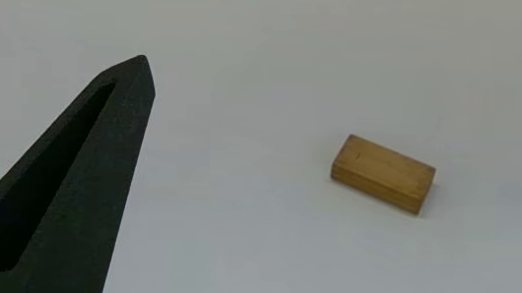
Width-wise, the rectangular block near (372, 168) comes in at 2.9 cm.
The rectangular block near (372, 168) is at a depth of 36.9 cm.
